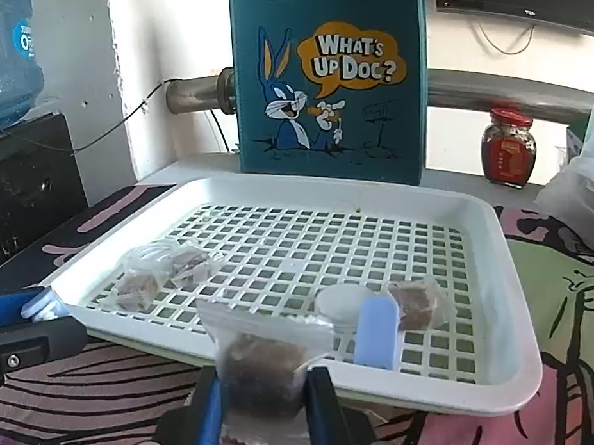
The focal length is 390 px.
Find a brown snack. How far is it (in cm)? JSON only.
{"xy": [261, 372], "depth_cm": 11.1}
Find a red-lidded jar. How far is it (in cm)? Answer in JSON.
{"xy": [510, 147], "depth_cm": 43.0}
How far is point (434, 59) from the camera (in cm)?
128.1
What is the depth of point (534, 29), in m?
1.036
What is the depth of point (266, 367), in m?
0.110
